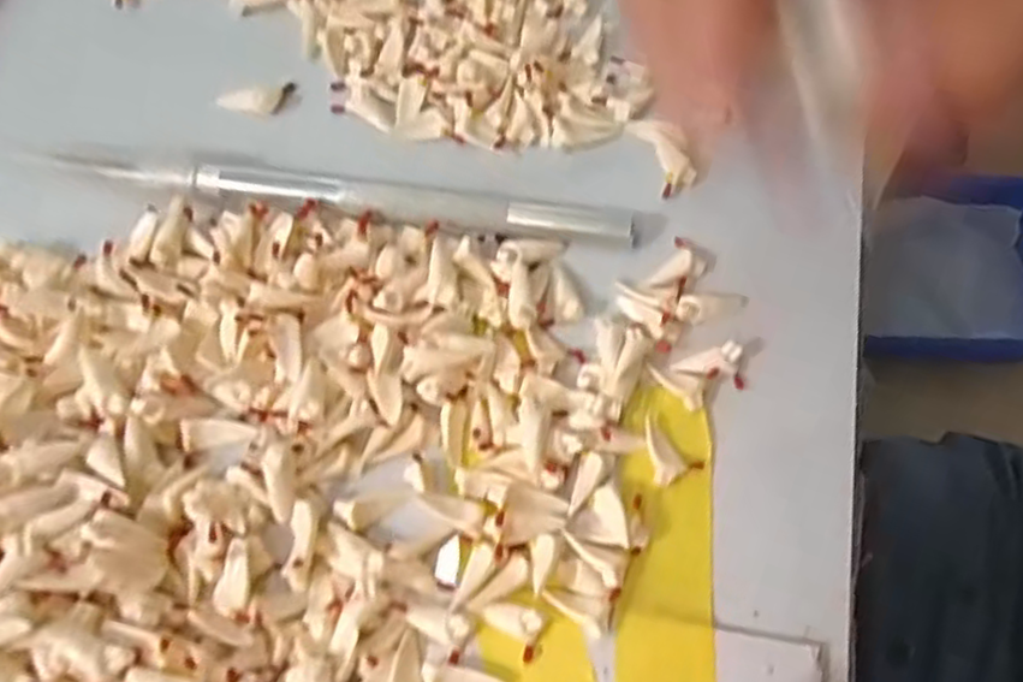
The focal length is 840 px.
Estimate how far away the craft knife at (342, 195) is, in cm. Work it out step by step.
Edge pixels: (44, 156), (640, 234)
True size across the view ≈ 14.2 cm
Size in pixels = √((640 − 44)² + (234 − 156)²) = 601 px
Depth = focal length × true size / size in pixels = 840 × 14.2 / 601 = 19.8 cm
